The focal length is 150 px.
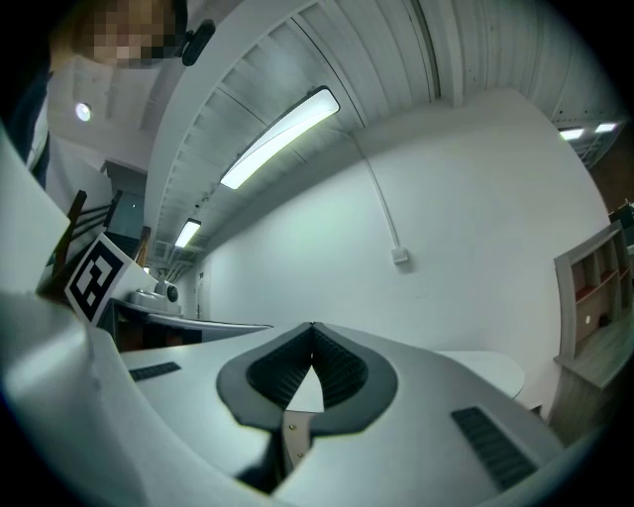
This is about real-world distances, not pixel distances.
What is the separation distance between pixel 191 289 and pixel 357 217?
453.6 centimetres

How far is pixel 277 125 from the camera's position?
0.79 m

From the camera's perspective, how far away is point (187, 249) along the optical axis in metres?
2.67

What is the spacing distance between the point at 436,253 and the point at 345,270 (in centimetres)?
58.1

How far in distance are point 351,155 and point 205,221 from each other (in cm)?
253.3

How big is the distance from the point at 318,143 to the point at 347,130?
30.5 cm

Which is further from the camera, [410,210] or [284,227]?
[284,227]

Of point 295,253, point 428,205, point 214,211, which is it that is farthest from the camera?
point 214,211

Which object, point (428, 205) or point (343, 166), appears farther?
point (343, 166)

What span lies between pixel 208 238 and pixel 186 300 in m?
2.57

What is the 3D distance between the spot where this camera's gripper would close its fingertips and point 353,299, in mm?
922

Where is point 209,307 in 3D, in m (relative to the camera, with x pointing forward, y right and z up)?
(2.372, -1.988, -1.053)

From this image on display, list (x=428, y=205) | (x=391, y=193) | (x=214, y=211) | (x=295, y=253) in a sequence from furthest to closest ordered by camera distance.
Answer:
1. (x=214, y=211)
2. (x=295, y=253)
3. (x=391, y=193)
4. (x=428, y=205)

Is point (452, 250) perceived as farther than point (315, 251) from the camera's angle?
No

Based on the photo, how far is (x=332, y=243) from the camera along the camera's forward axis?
1120mm

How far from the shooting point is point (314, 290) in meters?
1.14

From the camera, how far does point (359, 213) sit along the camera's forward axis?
1.03 meters

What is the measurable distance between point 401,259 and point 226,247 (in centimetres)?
242.8

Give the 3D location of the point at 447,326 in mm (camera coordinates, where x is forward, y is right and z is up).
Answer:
(604, 710, -405)

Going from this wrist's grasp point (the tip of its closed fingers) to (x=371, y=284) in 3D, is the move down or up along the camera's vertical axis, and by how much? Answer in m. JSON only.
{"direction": "down", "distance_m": 0.158}

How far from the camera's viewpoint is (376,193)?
98.1 centimetres

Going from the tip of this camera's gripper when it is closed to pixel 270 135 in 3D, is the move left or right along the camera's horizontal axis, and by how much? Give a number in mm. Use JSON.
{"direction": "left", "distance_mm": 300}

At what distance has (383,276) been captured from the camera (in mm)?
866

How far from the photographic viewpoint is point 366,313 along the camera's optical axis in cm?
88.6

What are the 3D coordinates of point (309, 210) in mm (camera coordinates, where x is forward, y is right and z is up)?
(1312, -55, 366)

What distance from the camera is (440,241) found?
708 millimetres

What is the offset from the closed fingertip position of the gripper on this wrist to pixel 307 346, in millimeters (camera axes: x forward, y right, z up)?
(-13, 1, -13)
